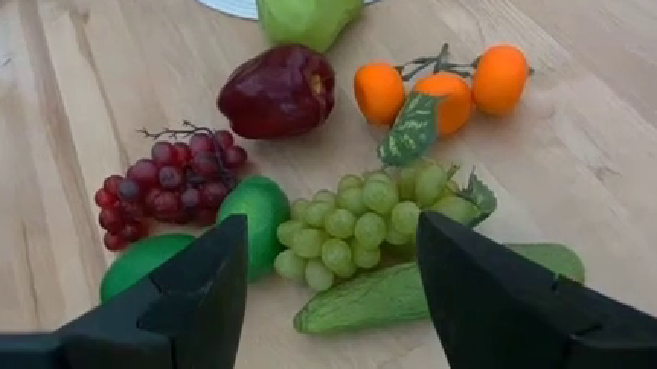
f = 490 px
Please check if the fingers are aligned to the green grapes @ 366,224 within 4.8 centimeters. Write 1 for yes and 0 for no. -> 0
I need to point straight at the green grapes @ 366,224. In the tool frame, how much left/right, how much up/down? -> 3.5 centimeters right, then 8.2 centimeters down
